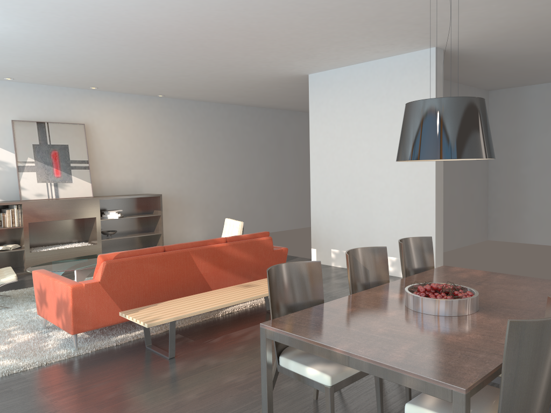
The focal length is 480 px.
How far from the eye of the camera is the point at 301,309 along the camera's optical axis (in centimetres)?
308

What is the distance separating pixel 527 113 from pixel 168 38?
734 cm

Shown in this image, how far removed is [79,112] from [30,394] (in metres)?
6.43

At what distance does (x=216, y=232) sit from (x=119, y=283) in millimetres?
6724

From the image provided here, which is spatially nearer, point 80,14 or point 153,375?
point 153,375

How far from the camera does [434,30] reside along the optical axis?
5538 millimetres

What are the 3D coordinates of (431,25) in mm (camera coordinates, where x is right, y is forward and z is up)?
(1746, 5329, 1975)

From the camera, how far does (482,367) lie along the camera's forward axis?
2.02 m

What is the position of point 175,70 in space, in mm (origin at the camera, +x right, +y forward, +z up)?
(-1546, 7389, 2040)

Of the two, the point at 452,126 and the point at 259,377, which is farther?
the point at 259,377

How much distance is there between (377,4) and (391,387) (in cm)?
346

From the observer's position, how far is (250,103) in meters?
11.1

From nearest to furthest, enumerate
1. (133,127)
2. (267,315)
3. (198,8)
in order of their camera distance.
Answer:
(198,8) < (267,315) < (133,127)

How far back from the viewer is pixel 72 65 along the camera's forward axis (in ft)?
22.7

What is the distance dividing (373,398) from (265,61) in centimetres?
504

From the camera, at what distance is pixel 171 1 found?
14.5ft

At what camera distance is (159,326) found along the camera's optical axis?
4.75m

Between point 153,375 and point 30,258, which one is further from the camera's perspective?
point 30,258

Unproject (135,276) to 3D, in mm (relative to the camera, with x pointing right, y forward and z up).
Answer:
(-1285, 4390, -684)

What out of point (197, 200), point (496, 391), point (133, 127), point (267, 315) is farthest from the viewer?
point (197, 200)

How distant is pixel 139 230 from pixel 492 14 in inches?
283

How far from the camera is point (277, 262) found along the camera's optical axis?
5689mm

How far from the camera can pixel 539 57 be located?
7.02m
